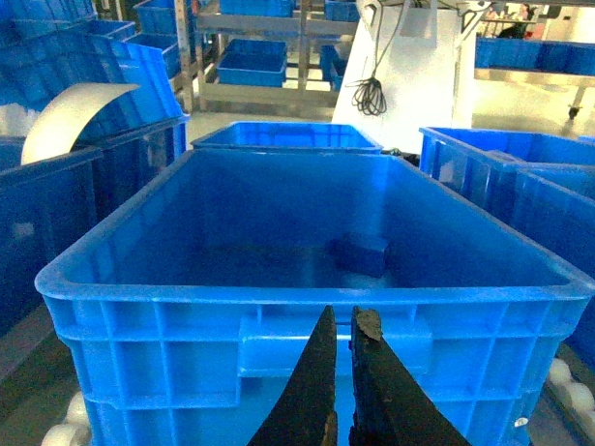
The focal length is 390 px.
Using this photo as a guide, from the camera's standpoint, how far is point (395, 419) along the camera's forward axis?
0.063 m

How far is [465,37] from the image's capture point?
4.462ft

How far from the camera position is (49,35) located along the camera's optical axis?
584mm

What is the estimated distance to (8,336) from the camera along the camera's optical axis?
0.385 meters

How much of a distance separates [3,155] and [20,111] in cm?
8.2

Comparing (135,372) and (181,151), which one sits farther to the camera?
(181,151)

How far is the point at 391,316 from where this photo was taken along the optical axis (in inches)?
8.25

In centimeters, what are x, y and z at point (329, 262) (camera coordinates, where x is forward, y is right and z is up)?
(58.7, 4.9, -6.0)

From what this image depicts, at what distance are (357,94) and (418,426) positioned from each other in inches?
61.45

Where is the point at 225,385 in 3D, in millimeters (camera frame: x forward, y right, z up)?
(228, -42, -96)

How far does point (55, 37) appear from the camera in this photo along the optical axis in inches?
23.09

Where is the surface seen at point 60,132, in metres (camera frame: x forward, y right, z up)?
(0.529, -0.313, 0.120)

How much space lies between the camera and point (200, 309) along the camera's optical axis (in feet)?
0.669

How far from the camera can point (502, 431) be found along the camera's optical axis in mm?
248

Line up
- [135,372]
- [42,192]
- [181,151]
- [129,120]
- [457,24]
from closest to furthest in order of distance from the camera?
[135,372], [42,192], [129,120], [181,151], [457,24]

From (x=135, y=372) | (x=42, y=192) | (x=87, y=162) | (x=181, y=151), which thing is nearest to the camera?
(x=135, y=372)

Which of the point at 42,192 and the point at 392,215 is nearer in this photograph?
the point at 42,192

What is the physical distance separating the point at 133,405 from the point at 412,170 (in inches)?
16.34

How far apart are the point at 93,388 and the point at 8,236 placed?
0.273 m

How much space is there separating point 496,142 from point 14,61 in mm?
1025

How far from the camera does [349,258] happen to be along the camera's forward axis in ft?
1.830

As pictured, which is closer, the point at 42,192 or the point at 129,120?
the point at 42,192

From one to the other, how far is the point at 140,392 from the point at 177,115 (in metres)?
0.821
